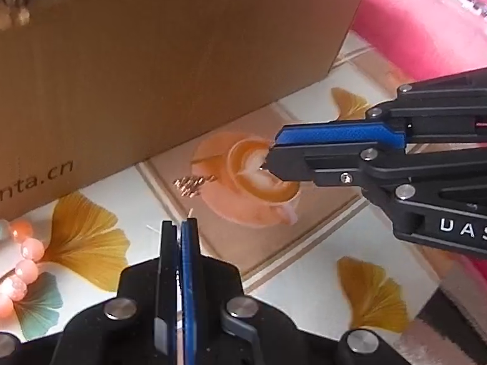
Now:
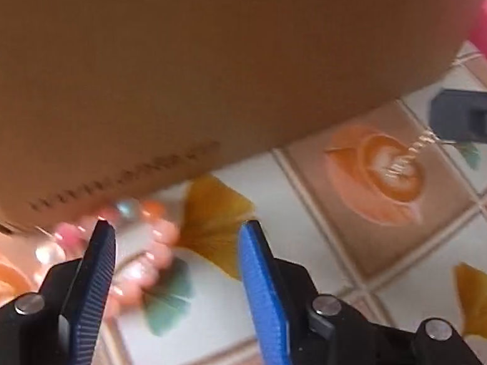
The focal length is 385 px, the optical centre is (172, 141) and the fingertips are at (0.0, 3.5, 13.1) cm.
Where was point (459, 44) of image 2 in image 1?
[340, 43]
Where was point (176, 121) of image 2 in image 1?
[28, 144]
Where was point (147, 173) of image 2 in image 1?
[10, 195]
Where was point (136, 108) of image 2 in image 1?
out of view
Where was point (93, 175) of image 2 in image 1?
out of view
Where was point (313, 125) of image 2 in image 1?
[179, 137]
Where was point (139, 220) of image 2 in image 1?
[10, 239]
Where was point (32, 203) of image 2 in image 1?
out of view
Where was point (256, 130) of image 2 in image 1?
[114, 146]
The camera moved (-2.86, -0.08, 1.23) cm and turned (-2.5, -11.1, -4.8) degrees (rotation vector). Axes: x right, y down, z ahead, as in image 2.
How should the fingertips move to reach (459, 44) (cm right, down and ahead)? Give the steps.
Match in image 1: (340, 43)
Lens distortion: too large to triangulate
Estimated depth ≈ 20.2 cm
Right of the camera ≈ 19.5 cm
Down from the camera ≈ -6.6 cm
From the fingertips = (right, down, depth) - fingertips = (19.5, -6.6, 20.2) - (0.0, 3.5, 13.1) = (19.5, -10.1, 7.1) cm
Between the fingers? no
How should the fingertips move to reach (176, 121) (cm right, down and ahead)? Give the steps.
Match in image 1: (28, 144)
Lens distortion: too large to triangulate
Estimated depth ≈ 13.3 cm
Right of the camera = (x - centre x) × depth / focal length = (176 - 172) × 13.3 / 385 = 0.1 cm
Down from the camera = (y - centre y) × depth / focal length = (121 - 141) × 13.3 / 385 = -0.7 cm
From the fingertips = (right, down, depth) - fingertips = (0.1, -0.7, 13.3) - (0.0, 3.5, 13.1) = (0.1, -4.2, 0.2) cm
Between the fingers? no
